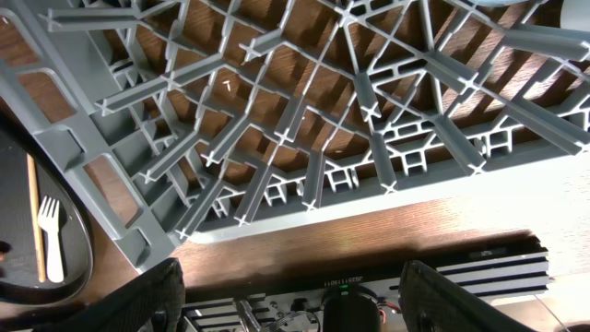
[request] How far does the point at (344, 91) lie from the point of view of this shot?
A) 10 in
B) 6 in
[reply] A
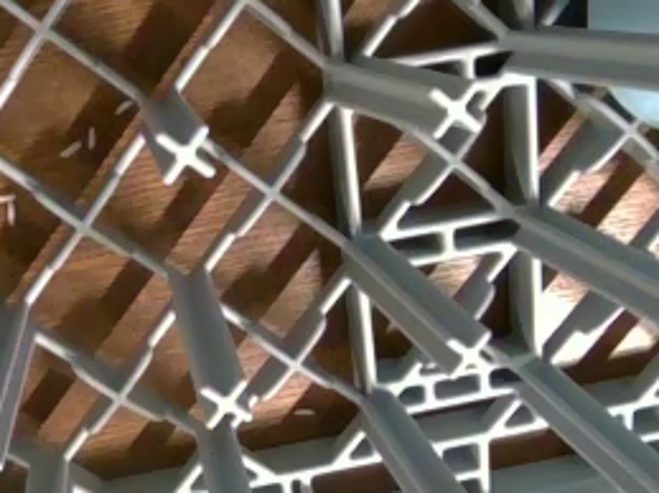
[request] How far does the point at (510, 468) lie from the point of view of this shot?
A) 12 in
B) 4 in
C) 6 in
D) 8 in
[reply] A
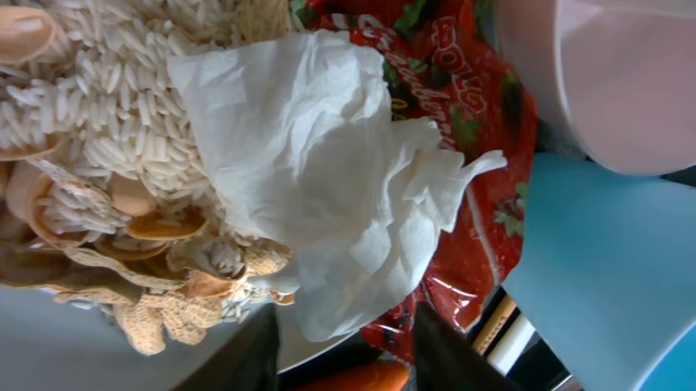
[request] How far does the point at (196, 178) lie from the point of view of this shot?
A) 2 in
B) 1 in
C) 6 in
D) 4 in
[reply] D
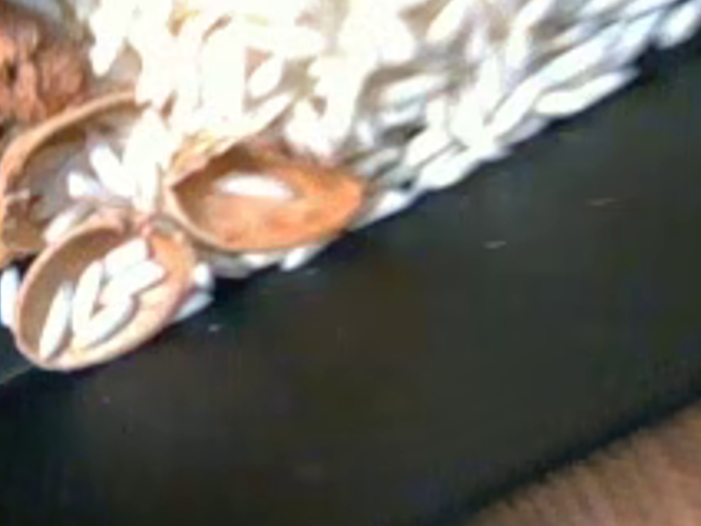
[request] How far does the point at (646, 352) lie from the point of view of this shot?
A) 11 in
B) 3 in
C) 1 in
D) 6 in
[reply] B
